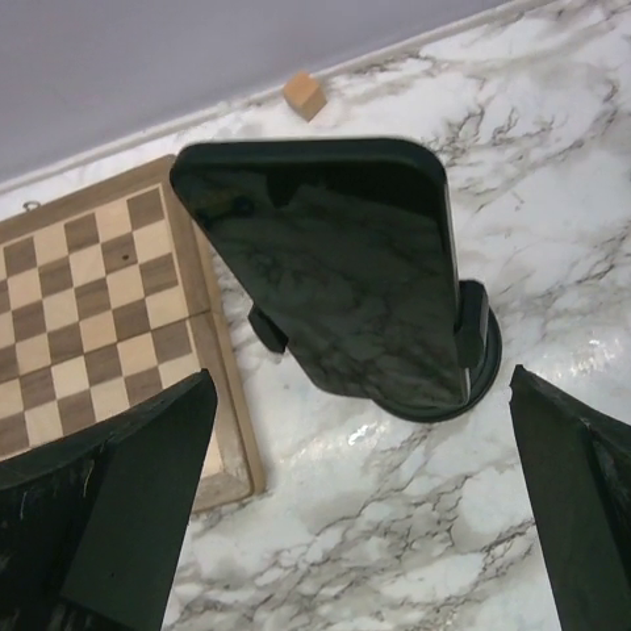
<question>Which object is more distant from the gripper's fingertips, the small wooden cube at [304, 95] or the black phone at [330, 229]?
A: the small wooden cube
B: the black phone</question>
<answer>A: the small wooden cube</answer>
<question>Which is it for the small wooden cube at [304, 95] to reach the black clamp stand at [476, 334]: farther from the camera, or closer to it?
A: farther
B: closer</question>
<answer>B: closer</answer>
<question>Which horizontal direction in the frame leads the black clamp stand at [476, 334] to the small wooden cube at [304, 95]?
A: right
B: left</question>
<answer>B: left</answer>
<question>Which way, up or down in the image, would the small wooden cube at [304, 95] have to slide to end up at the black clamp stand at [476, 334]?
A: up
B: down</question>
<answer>B: down</answer>
